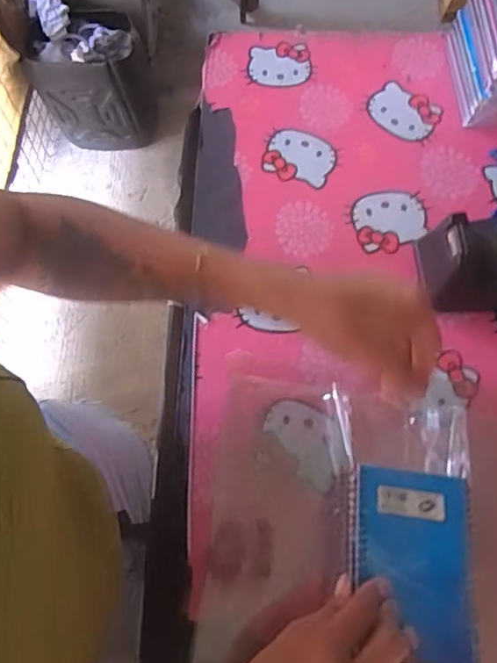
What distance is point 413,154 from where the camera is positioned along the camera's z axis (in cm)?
66.4

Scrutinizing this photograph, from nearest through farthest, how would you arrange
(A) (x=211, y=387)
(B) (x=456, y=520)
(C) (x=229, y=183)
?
1. (B) (x=456, y=520)
2. (A) (x=211, y=387)
3. (C) (x=229, y=183)

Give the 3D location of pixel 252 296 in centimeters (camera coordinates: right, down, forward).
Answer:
(0.0, -2.9, 39.4)

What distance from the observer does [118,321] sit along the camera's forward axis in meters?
1.504

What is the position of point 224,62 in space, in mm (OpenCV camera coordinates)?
(-34, -353, 692)

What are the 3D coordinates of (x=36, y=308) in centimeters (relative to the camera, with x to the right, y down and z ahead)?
(-59.4, -7.6, 151.3)

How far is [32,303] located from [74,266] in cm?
120.7

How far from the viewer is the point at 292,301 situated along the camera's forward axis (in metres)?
0.386

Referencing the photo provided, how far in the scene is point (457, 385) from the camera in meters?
0.581

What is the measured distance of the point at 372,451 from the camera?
558mm

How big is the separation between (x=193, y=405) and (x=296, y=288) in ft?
0.729

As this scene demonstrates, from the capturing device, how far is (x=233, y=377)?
22.58 inches

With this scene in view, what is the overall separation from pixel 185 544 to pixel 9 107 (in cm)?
125.2

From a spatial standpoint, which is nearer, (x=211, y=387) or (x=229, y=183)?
(x=211, y=387)

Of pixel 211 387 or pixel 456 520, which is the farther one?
pixel 211 387

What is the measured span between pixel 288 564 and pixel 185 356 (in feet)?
0.666

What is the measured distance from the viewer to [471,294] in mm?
567

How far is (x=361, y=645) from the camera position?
1.358ft

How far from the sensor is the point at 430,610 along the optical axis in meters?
0.470

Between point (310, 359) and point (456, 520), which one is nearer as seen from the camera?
point (456, 520)

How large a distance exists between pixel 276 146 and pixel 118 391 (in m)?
1.000

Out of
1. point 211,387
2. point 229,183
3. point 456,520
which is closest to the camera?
point 456,520

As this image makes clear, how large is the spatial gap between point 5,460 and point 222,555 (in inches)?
12.33
